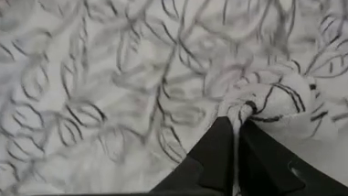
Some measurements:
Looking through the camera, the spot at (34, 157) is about 283 millimetres away.
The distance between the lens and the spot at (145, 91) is 275 millimetres.
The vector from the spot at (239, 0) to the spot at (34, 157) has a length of 236 millimetres.
